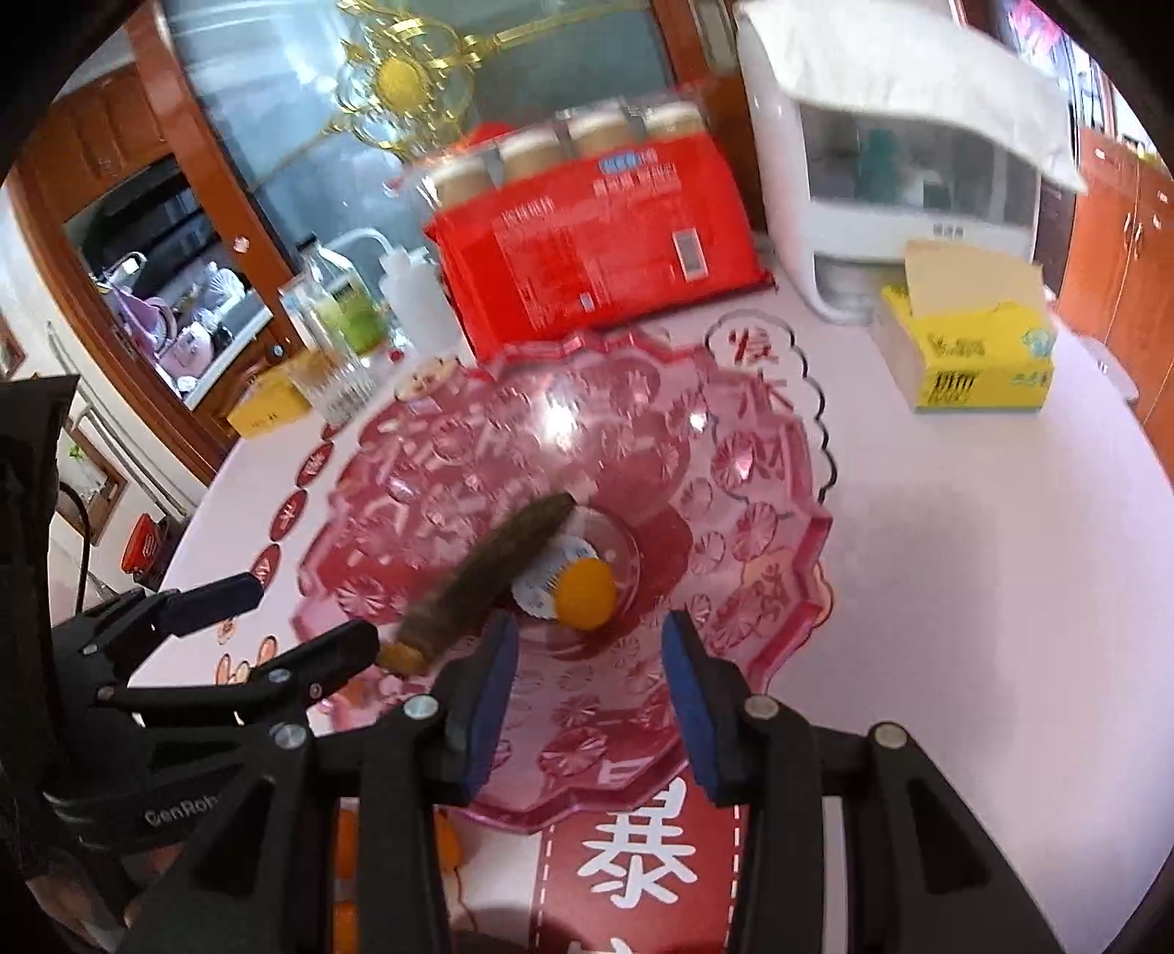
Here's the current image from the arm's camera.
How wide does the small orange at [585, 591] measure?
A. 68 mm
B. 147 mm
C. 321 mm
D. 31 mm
D
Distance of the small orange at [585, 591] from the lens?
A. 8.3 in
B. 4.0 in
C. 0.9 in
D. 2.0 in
A
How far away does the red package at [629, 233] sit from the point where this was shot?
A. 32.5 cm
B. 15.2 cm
A
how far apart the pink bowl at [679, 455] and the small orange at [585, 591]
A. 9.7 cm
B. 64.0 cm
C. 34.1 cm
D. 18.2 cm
A
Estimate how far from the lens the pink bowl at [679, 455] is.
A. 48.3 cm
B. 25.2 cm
B
